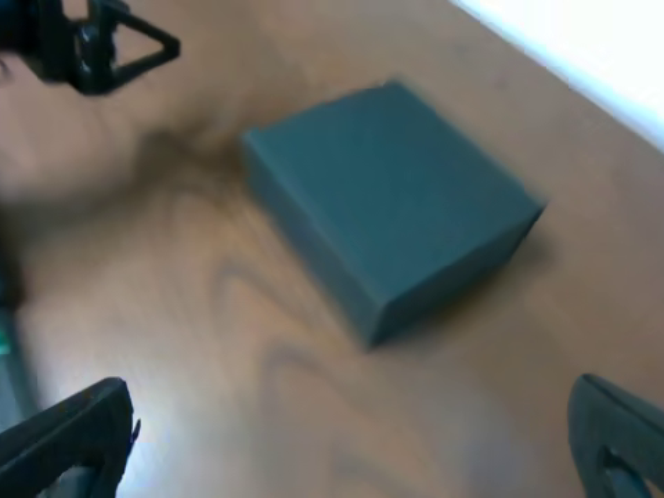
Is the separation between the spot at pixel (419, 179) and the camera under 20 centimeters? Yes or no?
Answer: no
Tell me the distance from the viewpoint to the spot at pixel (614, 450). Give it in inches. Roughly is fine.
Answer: 3 inches
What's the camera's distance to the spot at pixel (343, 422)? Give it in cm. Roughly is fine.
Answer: 34 centimeters
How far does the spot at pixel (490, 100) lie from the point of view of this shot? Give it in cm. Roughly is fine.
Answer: 58 centimeters
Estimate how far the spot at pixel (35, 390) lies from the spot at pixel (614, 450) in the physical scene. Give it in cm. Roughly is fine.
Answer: 38 centimeters
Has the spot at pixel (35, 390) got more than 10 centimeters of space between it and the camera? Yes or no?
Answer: yes
